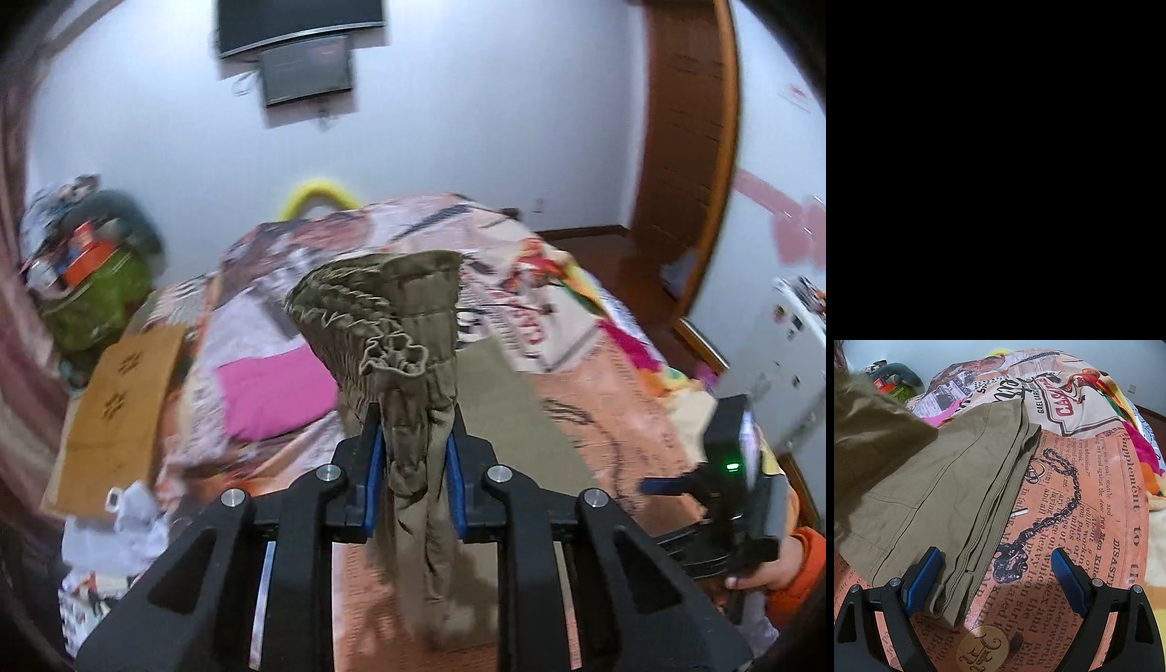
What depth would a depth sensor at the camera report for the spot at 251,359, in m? Around 0.52 m.
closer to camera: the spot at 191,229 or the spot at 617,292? It's the spot at 191,229.
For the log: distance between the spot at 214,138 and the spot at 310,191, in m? Approximately 0.57 m.
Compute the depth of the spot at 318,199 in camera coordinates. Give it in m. Maybe 1.38 m.
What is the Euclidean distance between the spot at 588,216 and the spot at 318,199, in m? Looks like 1.81 m.
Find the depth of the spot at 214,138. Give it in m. The depth is 1.03 m.
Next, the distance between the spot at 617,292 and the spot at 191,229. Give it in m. approx 2.26 m
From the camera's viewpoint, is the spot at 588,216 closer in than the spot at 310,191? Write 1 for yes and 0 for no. 0
